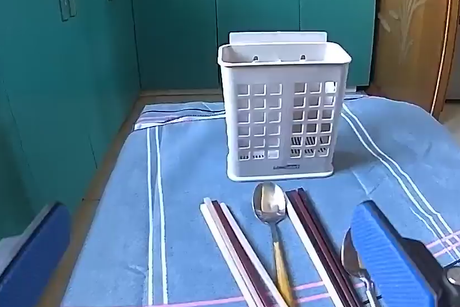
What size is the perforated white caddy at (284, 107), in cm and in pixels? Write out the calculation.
True size ~ 18.7 cm
Edges: (284, 31), (284, 179)
Apparent size = 179 - 31 = 148 px
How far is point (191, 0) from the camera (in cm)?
165.5
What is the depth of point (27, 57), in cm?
75.2
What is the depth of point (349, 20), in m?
1.659
